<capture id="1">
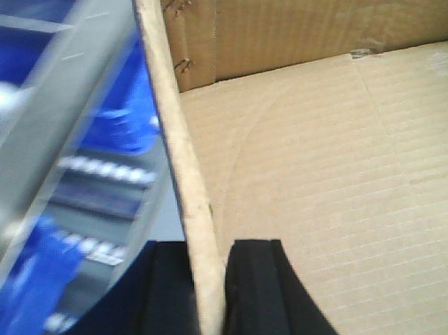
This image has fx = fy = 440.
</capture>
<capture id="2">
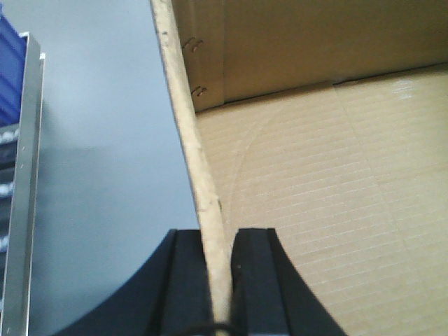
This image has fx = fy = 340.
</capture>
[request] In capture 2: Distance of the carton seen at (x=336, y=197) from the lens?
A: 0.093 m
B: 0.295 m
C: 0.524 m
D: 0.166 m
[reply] B
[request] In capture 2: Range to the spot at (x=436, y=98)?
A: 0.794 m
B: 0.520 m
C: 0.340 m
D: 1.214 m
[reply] C
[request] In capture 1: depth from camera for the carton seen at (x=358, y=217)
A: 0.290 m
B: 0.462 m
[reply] A
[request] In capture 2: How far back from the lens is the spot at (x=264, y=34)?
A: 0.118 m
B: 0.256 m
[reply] B
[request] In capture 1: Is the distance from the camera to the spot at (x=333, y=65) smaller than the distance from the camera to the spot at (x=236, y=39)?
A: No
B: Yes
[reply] A
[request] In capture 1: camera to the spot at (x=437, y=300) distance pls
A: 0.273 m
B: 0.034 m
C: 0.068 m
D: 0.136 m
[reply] A
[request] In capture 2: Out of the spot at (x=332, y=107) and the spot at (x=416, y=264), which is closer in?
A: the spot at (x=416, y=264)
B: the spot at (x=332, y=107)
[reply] A
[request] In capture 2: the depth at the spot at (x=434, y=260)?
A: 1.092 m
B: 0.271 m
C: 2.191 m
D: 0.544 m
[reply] B
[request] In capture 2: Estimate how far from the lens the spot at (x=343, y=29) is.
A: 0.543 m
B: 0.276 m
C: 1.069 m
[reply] B
